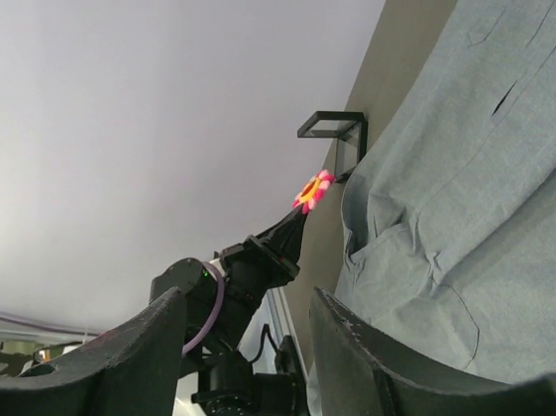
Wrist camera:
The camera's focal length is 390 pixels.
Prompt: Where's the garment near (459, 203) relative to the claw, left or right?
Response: Going by the photo, right.

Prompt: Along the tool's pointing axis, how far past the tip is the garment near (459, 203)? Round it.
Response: 0.15 m from the fingertips.

